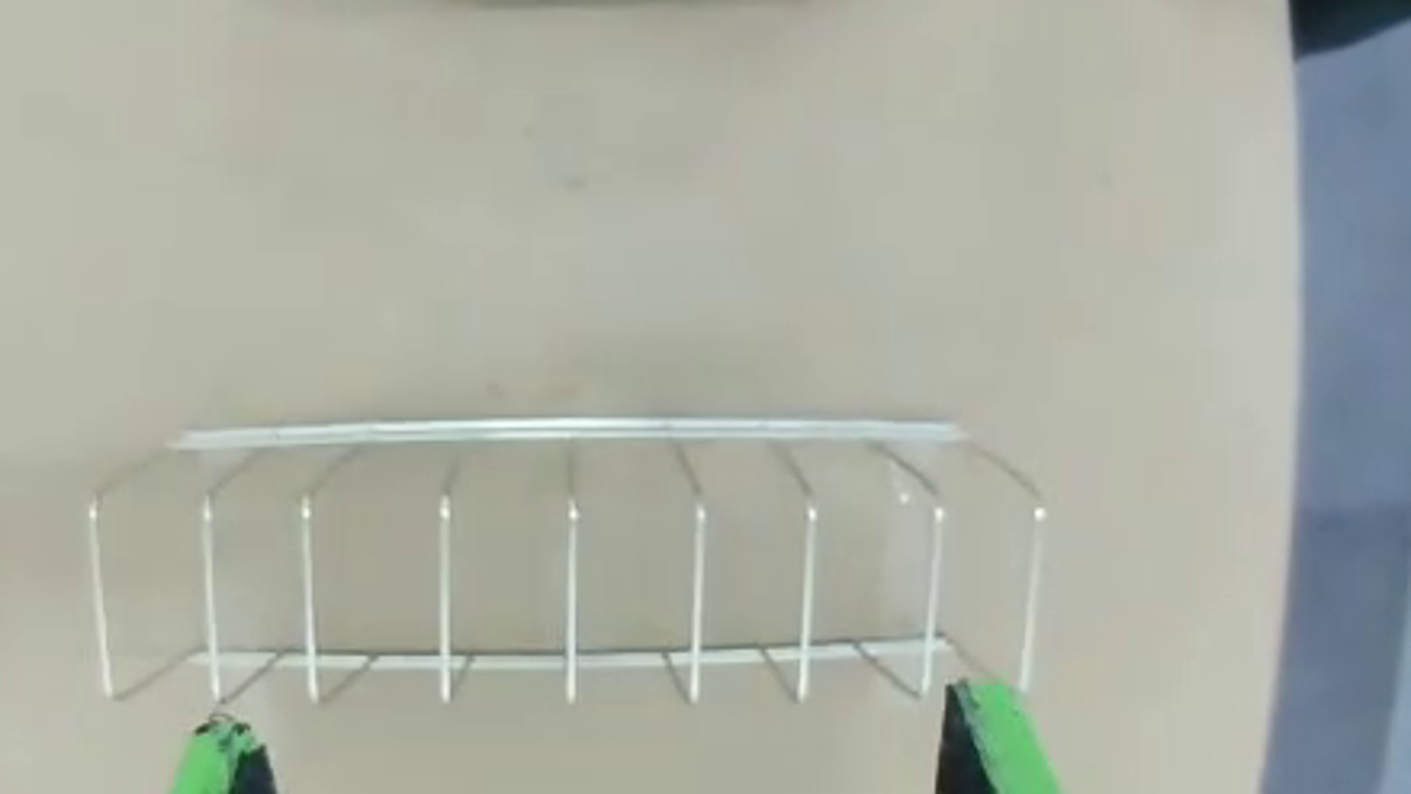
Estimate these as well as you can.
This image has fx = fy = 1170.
> The rack seen at column 448, row 551 — how wide is it in reality?
4.3 in
> So how far away from us is the rack seen at column 448, row 551 in this picture?
17.2 in
